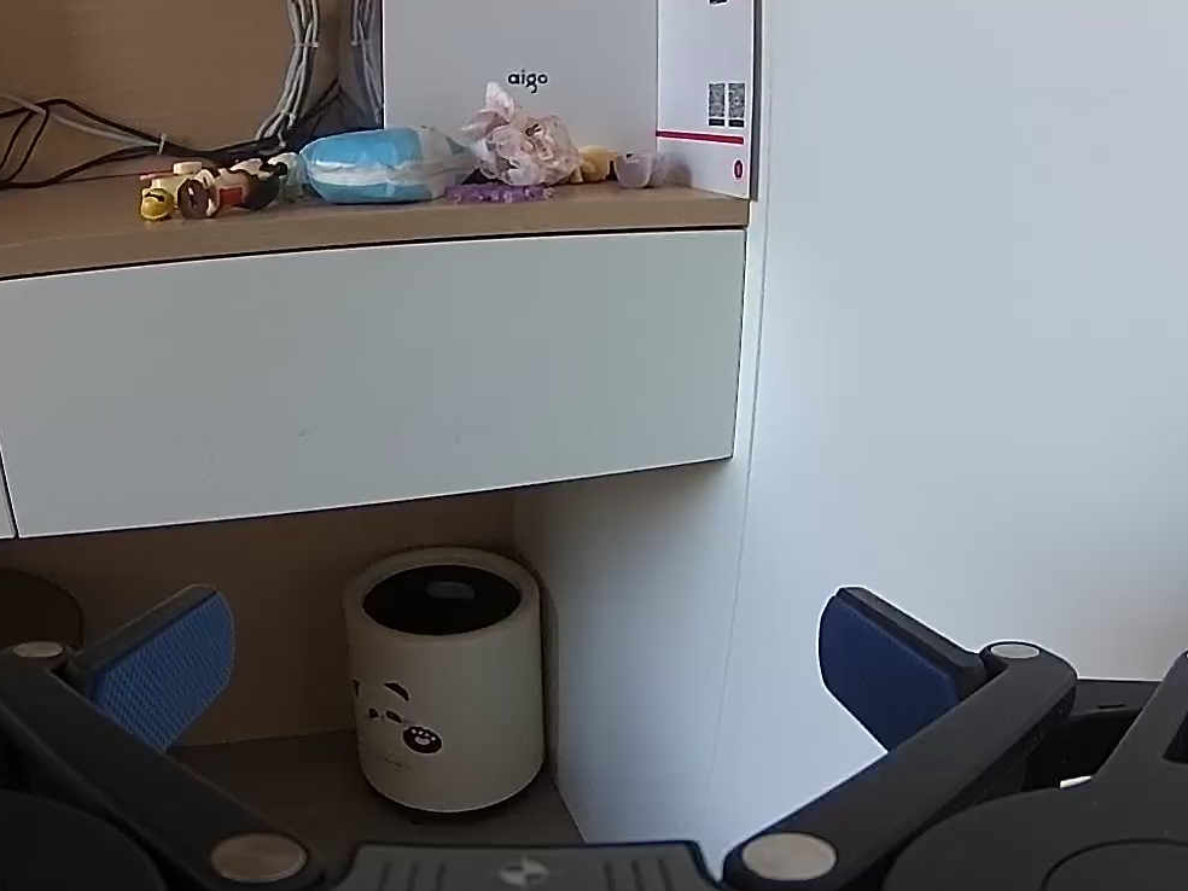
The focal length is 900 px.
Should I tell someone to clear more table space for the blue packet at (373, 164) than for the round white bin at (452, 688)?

No.

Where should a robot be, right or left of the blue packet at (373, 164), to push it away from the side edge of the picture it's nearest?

Left.

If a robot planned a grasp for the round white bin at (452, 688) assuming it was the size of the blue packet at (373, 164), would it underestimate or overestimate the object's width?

Underestimate.

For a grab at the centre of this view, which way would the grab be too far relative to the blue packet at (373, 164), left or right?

Right.

